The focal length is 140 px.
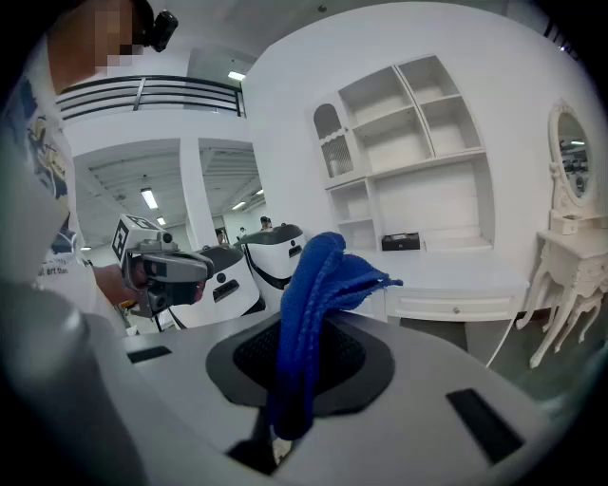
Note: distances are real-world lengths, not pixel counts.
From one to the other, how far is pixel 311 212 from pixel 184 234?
5795 millimetres

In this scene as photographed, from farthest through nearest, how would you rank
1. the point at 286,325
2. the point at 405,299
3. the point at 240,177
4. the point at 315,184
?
the point at 240,177, the point at 315,184, the point at 405,299, the point at 286,325

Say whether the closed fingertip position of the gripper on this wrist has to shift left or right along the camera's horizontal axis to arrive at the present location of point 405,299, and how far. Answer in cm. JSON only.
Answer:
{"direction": "right", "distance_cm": 44.2}

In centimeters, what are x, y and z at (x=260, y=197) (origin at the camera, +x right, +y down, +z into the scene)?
(-145.6, -138.4, 457.6)

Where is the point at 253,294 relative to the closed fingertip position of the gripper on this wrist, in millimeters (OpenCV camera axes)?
(-327, 307, 767)

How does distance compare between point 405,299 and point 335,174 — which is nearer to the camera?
point 405,299

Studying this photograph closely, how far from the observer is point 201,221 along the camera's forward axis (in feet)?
4.26

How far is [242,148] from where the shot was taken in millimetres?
1840

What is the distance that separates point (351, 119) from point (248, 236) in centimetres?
120.4

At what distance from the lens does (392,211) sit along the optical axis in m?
0.96

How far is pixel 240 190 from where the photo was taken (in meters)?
4.00

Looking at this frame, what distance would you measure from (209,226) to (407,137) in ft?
6.24

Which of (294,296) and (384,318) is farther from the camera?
(384,318)

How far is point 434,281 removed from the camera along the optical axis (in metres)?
0.47

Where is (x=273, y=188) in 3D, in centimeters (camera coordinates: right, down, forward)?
(-39.1, -63.5, 171.1)

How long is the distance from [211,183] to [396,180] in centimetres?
353.7

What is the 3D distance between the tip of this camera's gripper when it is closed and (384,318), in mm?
712

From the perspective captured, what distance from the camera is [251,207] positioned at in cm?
502.9

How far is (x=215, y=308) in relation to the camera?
65.4 cm

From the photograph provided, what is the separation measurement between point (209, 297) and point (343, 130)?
1.25 metres

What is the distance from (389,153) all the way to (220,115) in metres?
2.10

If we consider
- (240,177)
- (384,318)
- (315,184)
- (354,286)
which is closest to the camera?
(354,286)

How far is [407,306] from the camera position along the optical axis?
52.3cm

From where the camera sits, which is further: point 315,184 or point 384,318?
point 315,184

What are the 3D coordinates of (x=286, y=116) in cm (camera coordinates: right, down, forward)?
(-20.0, -135.4, 129.1)

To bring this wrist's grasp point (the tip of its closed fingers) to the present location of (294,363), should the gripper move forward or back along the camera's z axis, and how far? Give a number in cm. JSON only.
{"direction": "back", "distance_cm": 3.8}

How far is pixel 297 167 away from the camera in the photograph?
4.576 feet
